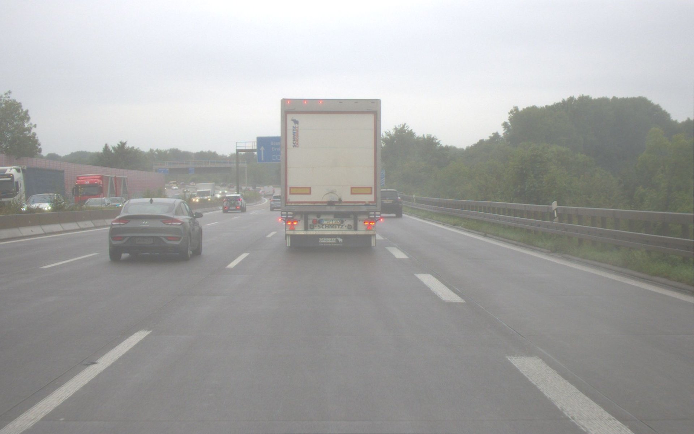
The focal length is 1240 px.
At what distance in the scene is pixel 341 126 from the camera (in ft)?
102

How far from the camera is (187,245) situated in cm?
2605

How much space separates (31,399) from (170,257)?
675 inches

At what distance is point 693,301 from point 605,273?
19.6 ft

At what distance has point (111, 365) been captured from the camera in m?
11.1

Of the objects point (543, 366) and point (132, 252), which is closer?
point (543, 366)

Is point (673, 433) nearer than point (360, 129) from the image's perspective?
Yes

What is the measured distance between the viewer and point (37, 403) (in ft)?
29.6

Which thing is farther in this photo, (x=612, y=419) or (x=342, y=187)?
(x=342, y=187)

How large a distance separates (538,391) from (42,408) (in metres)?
3.78

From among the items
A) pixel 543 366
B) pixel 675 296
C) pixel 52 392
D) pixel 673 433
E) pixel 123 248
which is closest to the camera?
pixel 673 433

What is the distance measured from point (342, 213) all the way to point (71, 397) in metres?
21.8

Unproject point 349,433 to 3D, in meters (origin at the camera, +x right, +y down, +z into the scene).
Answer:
(0.03, 1.42, 8.05)

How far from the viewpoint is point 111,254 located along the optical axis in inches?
1029

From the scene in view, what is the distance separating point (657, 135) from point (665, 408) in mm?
30790

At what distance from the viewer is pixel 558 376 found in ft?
34.9

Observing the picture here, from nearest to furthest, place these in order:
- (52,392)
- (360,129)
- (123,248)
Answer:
(52,392), (123,248), (360,129)

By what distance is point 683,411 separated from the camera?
8909 millimetres

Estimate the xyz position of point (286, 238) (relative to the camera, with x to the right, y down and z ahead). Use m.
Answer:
(-1.46, 0.64, 31.15)

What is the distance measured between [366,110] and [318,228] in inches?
125

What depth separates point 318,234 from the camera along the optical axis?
3107 cm

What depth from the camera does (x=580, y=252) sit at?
96.8 ft

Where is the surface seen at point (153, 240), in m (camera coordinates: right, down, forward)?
(-3.97, 0.58, 25.72)
